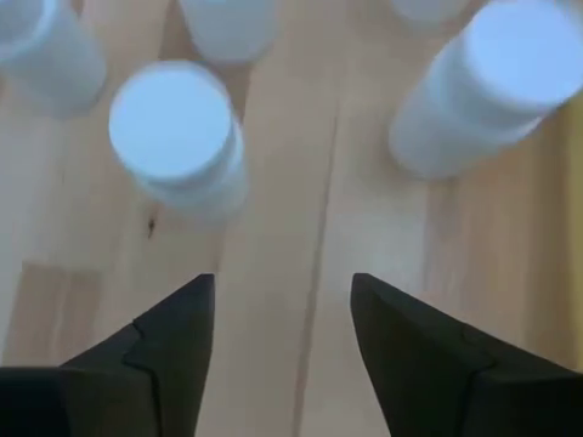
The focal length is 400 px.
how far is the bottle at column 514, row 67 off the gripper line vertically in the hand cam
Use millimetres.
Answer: 57 mm up
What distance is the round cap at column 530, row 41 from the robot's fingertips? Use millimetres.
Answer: about 98 mm
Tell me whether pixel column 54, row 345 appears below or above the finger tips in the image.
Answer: below
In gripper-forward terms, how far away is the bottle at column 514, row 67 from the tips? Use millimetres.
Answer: about 21 mm
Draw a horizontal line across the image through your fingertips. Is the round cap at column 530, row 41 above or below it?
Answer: above
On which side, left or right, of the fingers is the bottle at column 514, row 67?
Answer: right
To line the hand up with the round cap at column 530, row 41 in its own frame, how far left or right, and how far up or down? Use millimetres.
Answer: 69 mm right and 64 mm up
